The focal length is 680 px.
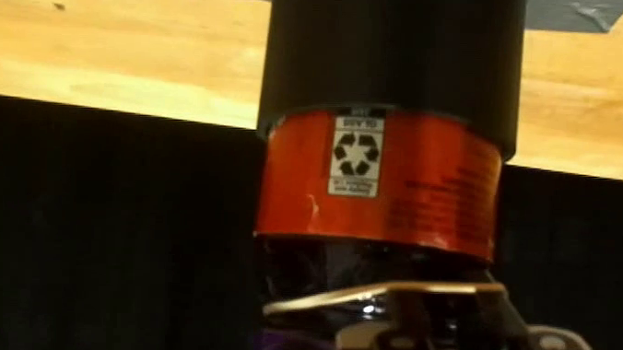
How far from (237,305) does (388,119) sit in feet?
1.60

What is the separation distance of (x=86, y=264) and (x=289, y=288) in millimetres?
498

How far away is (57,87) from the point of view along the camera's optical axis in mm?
406

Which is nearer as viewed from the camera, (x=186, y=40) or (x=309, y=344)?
(x=309, y=344)

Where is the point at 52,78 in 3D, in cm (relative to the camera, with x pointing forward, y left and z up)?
(39.2, 14.8, 5.5)

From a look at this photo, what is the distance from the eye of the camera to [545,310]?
67.1cm

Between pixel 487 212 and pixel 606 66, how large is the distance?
0.16 meters

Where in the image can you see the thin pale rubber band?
[317,303]

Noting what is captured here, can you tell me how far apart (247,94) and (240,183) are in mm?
265

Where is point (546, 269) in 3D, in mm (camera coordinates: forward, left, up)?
(681, -239, -96)

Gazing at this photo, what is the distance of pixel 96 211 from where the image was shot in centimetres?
63.4

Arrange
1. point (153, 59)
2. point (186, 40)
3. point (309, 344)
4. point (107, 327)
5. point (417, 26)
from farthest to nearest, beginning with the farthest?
point (107, 327) → point (153, 59) → point (186, 40) → point (417, 26) → point (309, 344)

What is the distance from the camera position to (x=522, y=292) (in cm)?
67.2

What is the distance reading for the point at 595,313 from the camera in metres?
0.68

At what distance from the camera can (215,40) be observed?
1.038 feet

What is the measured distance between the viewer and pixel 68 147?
642 mm

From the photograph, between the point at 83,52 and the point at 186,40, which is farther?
the point at 83,52

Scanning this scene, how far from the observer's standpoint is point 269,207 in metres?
0.18
